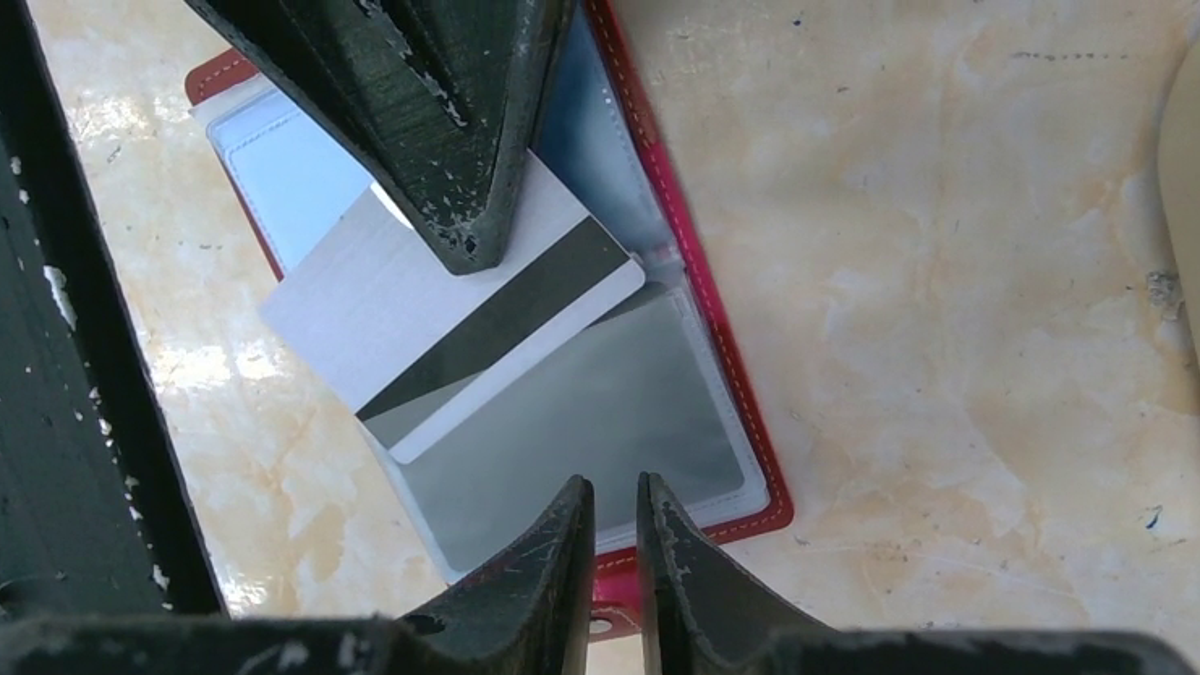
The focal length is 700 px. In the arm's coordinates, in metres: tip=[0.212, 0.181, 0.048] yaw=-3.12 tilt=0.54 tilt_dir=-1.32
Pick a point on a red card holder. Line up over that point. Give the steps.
Red card holder: at (221, 72)
Where the gripper would land: (629, 446)
Offset right in the image ≈ -0.103 m
Offset up in the image ≈ 0.085 m
Image right, in the arm's axes = (cos(yaw), sin(yaw)) = (cos(-3.12), sin(-3.12)) = (-1.000, -0.022)
Image up, in the arm's axes = (-sin(yaw), cos(yaw)) = (0.022, -1.000)
Move = offset right × image right + offset up × image up = -0.103 × (-1.000, -0.022) + 0.085 × (0.022, -1.000) = (0.105, -0.083) m
New position = tip + move = (0.212, 0.181) + (0.105, -0.083) = (0.317, 0.098) m
Length of the move = √(0.105² + (-0.083)²) = 0.134 m
Lined up before the move (within 0.02 m)? 0.134 ≥ 0.02, so no
